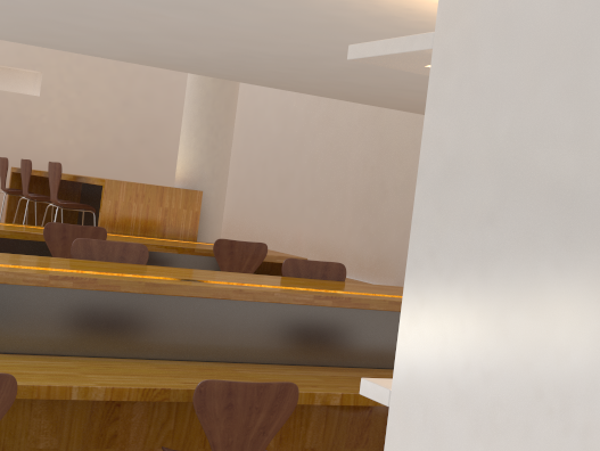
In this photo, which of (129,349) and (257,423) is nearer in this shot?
(257,423)

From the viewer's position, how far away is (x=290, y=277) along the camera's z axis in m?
5.31

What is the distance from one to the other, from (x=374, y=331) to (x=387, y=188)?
4094mm

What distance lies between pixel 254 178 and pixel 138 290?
272 inches

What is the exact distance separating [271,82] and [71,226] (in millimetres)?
4149

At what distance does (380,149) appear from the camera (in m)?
8.73

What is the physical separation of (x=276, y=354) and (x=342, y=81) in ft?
8.49

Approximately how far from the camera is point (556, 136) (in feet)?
2.51

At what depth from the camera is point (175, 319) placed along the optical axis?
13.6 ft

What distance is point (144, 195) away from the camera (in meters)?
7.32

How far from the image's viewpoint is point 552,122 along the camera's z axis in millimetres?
772

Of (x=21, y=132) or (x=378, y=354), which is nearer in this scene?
(x=378, y=354)

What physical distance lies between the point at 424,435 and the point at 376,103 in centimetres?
143

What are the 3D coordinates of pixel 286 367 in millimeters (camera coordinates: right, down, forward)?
(-59, 601, 4317)

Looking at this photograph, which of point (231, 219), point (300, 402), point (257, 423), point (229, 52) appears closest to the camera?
point (229, 52)

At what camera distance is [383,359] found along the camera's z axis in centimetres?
462

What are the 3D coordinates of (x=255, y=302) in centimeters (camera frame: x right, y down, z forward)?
(-19, 32, 429)

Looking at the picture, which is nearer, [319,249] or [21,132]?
[319,249]

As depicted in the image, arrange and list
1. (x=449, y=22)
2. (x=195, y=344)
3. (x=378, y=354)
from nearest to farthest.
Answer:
(x=449, y=22) → (x=195, y=344) → (x=378, y=354)

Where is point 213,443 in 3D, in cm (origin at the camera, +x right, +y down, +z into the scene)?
(-29, 73, 339)

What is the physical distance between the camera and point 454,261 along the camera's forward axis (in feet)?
2.83

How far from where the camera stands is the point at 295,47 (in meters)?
1.55

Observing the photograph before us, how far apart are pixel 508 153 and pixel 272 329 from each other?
358cm
